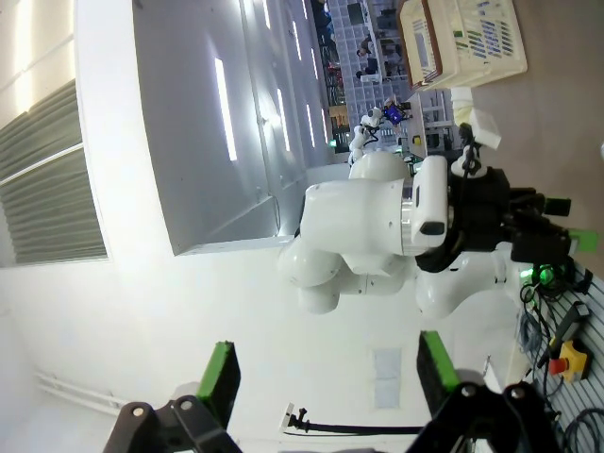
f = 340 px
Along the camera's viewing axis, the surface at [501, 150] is 0.76 m out.
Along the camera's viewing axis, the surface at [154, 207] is 2.14 m out.
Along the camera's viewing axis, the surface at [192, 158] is 2.57 m out.
